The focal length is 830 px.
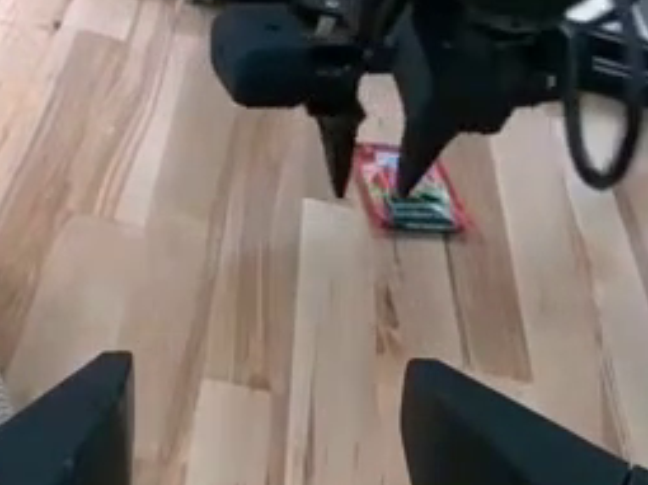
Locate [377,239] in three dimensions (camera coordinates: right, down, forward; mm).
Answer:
(30, -1, 495)

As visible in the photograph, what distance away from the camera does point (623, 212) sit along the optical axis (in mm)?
589

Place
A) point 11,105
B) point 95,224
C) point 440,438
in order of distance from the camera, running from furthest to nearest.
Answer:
point 11,105
point 95,224
point 440,438

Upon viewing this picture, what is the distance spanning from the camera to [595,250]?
0.550m

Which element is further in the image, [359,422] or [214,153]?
[214,153]

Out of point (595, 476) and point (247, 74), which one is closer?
point (595, 476)

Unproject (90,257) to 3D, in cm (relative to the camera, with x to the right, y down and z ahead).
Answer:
(-12.2, 0.8, 41.7)

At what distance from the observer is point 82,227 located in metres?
0.429

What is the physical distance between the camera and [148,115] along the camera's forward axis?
1.666 feet

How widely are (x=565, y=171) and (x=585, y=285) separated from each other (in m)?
0.110

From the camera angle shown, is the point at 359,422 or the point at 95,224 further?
the point at 95,224

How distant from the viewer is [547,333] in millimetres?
485

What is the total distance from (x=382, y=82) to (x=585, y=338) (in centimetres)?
23.5

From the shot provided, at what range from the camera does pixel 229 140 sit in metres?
0.514

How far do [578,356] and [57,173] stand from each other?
0.308m

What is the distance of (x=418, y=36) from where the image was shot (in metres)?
0.385

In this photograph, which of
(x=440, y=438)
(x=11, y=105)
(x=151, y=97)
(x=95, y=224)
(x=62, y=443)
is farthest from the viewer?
(x=151, y=97)

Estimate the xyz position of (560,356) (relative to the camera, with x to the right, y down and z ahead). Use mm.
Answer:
(128, 63, 475)

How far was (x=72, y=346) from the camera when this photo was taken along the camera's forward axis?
1.239 feet

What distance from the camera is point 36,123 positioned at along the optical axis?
472mm

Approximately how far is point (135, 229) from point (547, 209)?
0.277 m

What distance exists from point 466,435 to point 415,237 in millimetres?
419

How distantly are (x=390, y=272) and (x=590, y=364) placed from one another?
0.121 m
